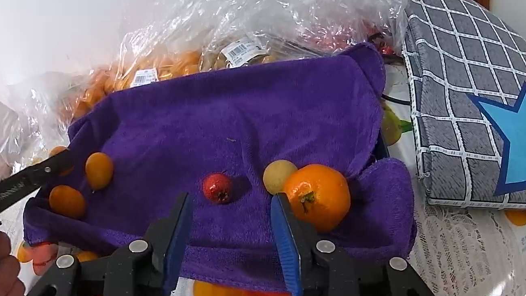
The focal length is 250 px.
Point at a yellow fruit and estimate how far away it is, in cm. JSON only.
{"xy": [275, 175], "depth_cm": 16.6}
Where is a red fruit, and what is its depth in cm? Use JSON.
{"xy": [216, 186], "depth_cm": 17.7}
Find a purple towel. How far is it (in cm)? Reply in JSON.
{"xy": [171, 133], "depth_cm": 27.5}
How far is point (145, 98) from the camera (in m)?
0.32
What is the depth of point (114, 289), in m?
0.05
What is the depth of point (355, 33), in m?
0.25
